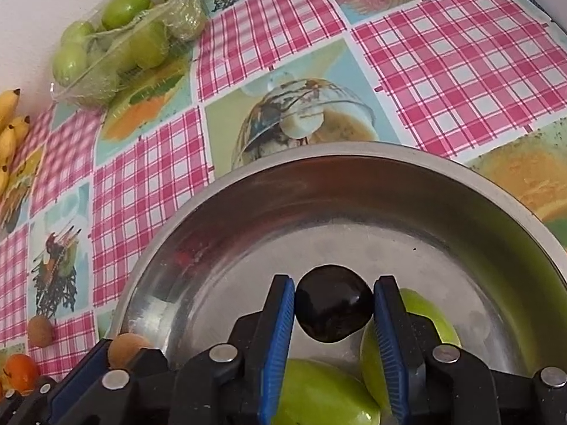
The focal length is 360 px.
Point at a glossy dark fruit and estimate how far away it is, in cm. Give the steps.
Position in the image: (334, 302)
Endpoints: (311, 269), (352, 333)
Size in pixels = sqrt((352 - 311)^2 + (333 - 269)^2) = 76 px
Real size: about 2.6 cm
Depth = focal length * real size / size in pixels = 360 * 2.6 / 76 = 12.3 cm
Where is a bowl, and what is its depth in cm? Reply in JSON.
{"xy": [376, 209], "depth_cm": 17.5}
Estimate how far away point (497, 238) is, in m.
0.138
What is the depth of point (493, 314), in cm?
14.2
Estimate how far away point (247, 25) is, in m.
0.290
